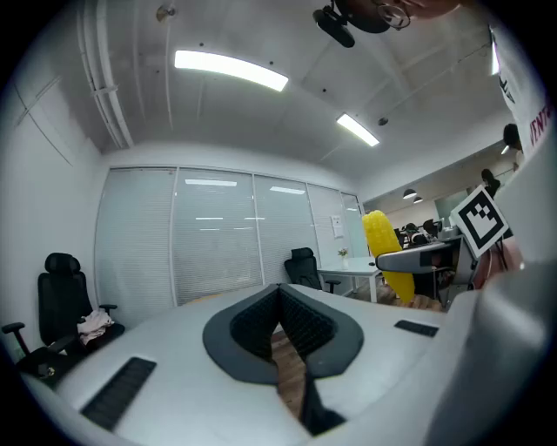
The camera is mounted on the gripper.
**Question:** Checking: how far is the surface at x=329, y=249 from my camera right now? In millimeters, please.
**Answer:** Roughly 2351 millimeters.

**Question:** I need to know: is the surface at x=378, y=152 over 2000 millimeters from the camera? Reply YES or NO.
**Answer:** YES

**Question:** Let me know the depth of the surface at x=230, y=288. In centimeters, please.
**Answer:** 144.5 centimeters, roughly.

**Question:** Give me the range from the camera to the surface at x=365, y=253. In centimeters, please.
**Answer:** It's about 297.3 centimeters away.

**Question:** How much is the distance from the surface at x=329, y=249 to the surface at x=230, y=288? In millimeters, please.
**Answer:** They're about 1819 millimeters apart.

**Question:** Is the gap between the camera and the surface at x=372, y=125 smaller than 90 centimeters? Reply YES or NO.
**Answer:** NO

